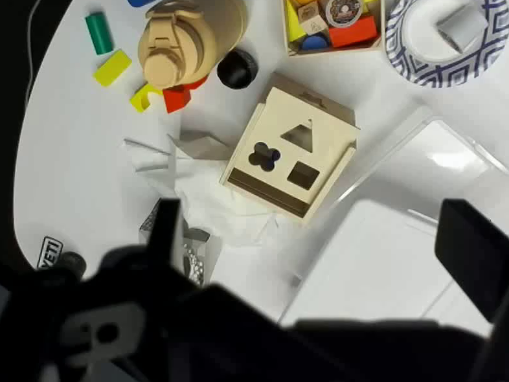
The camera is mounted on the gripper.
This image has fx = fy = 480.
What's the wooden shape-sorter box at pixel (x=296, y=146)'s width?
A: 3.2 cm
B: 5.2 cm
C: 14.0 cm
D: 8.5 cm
C
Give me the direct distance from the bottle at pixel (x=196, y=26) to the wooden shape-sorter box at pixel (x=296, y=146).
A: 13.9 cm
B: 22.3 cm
B
